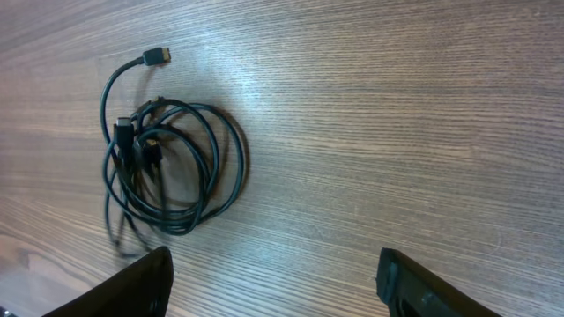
| fingertip aim correction toward the plug near (x=157, y=55) | left 13.3 centimeters / up 4.4 centimeters |
| the plug near (x=157, y=55) camera depth | 30.6 centimeters |
